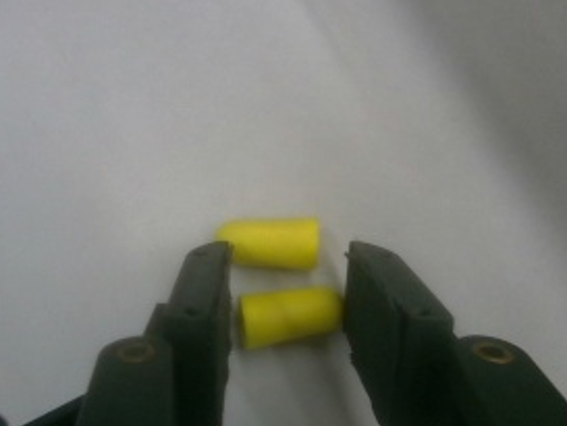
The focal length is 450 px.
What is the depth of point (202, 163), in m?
0.123
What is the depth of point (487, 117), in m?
0.130
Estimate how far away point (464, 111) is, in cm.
13.0
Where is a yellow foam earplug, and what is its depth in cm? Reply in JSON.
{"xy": [287, 314], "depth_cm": 10.4}
